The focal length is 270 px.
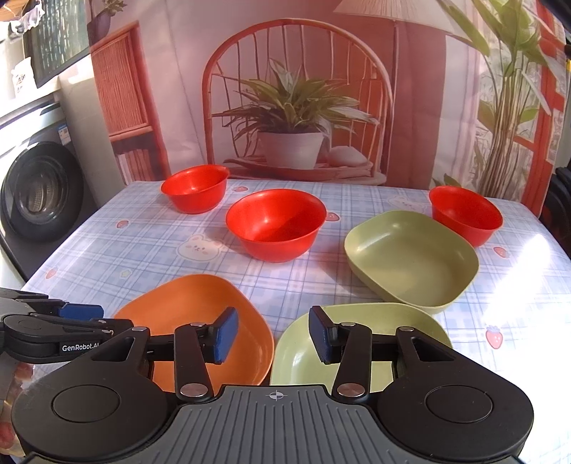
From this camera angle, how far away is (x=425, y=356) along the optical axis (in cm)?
7.1

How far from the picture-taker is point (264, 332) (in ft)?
0.69

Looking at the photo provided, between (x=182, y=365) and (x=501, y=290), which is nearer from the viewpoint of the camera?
(x=182, y=365)

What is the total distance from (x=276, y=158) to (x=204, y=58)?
287 millimetres

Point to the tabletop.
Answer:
[527, 250]

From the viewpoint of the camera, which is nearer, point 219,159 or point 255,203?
point 255,203

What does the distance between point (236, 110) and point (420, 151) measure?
421 mm

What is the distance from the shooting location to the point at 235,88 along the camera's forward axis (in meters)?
0.49

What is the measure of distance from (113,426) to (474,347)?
0.28 metres

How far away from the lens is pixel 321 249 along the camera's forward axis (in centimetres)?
33.2

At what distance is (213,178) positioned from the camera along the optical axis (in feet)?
1.51

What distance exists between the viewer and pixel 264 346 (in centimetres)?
20.8

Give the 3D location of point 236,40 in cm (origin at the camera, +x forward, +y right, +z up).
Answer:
(41.7, -7.6, 42.3)

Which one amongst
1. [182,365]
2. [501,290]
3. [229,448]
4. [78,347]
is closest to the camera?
[229,448]

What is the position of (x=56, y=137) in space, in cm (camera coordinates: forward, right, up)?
(91.7, -109.1, 55.8)

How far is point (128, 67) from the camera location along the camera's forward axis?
0.47 meters

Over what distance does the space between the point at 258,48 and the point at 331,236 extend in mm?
406

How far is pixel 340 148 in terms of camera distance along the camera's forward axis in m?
0.54
